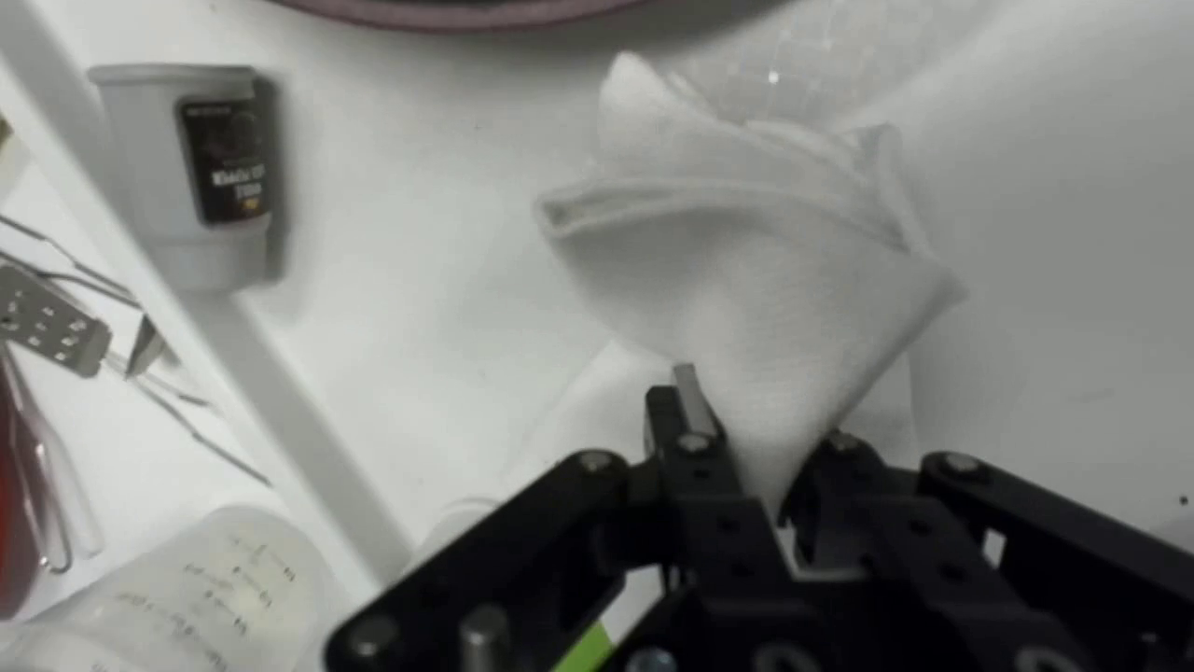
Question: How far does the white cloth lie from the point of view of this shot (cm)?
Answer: 14.2 centimeters.

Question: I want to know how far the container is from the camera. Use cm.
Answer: Its depth is about 21.0 centimeters.

